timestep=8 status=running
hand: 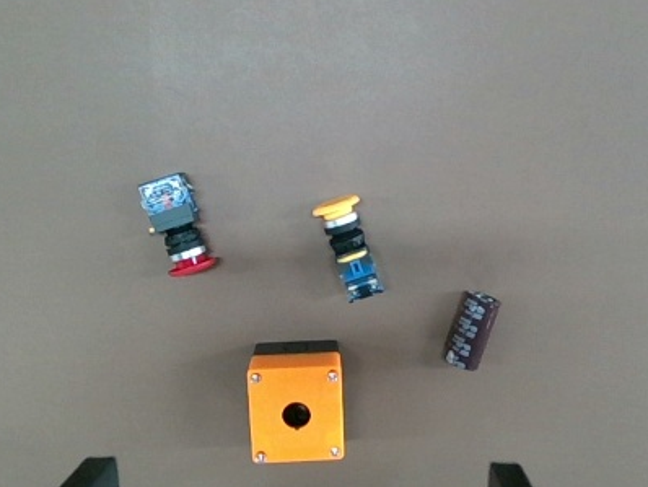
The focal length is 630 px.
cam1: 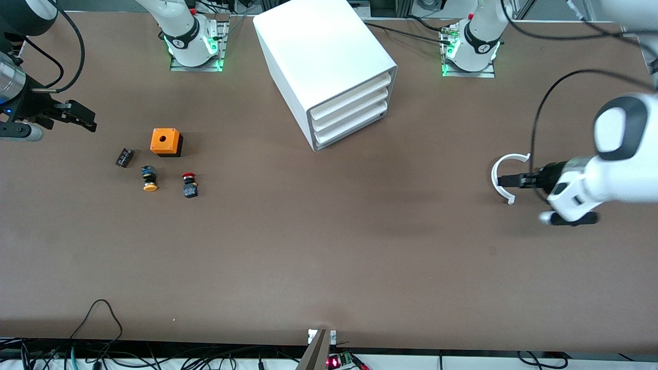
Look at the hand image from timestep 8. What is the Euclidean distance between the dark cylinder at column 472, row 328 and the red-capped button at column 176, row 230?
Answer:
25.1 centimetres
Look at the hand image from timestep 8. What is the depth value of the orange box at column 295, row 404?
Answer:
50.6 centimetres
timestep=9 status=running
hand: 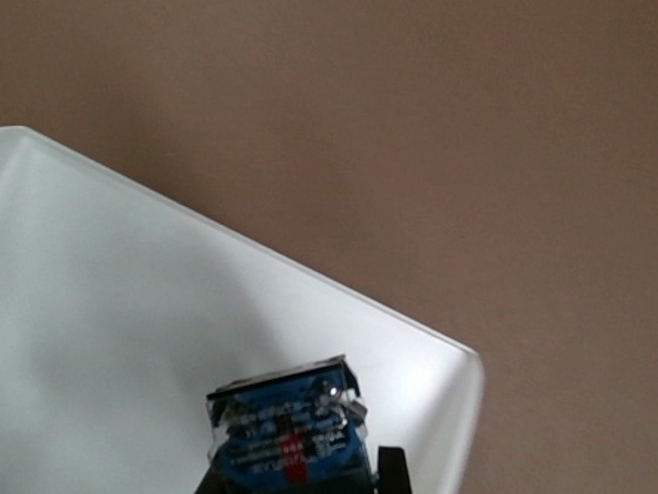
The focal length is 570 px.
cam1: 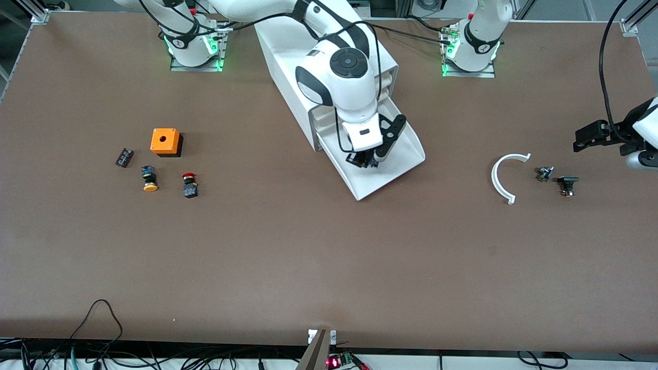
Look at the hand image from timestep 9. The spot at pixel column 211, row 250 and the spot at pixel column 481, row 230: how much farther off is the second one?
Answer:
6.6 centimetres
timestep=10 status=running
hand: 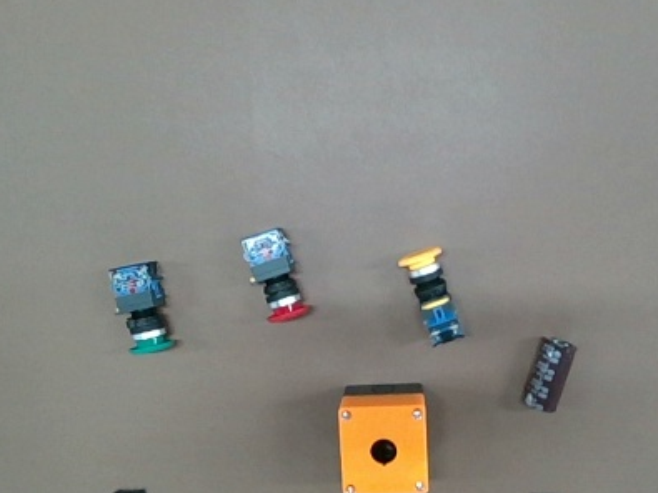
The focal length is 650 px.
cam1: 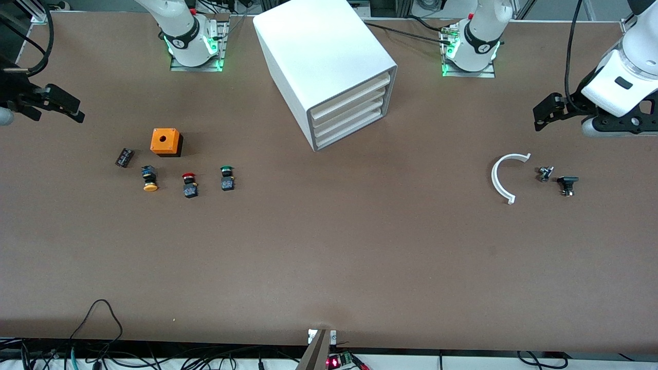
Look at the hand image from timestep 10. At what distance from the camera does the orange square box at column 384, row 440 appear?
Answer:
54.4 centimetres
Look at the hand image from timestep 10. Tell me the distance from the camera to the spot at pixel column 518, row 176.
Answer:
55.2 centimetres
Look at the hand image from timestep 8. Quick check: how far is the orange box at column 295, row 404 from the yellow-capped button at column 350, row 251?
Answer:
13.1 centimetres
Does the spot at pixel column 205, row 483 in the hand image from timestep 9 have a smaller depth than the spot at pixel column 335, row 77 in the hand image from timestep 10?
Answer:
yes
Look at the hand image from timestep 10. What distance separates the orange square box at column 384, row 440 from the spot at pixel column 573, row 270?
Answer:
22.4 centimetres
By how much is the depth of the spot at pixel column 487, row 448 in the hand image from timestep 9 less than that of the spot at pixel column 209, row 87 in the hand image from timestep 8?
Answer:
16.2 centimetres
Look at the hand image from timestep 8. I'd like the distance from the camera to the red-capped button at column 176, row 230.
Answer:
49.9 centimetres
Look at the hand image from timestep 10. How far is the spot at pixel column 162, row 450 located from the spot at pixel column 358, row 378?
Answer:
20.0 centimetres
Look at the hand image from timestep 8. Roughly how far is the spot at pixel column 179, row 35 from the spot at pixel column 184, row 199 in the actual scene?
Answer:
12.8 centimetres
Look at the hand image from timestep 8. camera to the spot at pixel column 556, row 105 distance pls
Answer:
50.5 centimetres
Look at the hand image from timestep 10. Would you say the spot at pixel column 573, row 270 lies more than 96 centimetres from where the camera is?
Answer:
no
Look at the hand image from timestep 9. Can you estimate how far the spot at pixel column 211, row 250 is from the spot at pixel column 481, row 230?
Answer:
16.8 centimetres
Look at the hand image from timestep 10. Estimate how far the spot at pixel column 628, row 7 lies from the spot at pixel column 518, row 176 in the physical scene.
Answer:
16.7 centimetres
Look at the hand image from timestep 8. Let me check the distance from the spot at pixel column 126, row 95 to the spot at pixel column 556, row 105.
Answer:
34.4 centimetres
